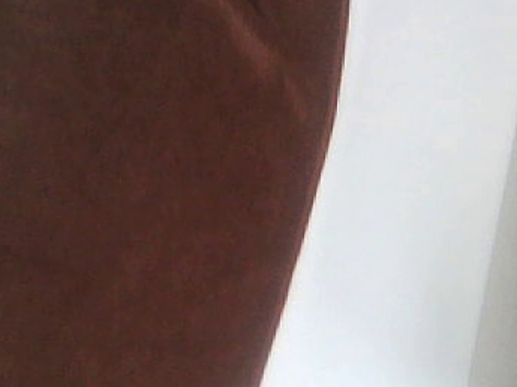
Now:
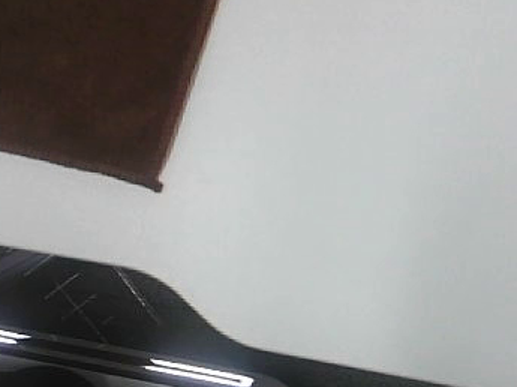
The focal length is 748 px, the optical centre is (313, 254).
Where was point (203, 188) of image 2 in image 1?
out of view
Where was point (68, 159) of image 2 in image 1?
out of view
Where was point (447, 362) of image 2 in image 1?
out of view
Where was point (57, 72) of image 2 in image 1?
out of view
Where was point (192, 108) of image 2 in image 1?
out of view
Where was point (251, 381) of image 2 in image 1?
out of view
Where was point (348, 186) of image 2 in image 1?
out of view
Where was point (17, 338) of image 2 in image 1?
out of view
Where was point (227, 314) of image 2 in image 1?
out of view
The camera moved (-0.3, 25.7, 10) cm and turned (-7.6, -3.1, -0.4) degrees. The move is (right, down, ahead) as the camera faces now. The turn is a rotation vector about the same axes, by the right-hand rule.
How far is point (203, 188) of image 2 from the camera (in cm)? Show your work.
Same point in image 1: out of view, so can't triangulate
Depth ≈ 32.2 cm
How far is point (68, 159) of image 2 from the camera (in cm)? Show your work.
Same point in image 1: out of view, so can't triangulate
Depth ≈ 32.9 cm
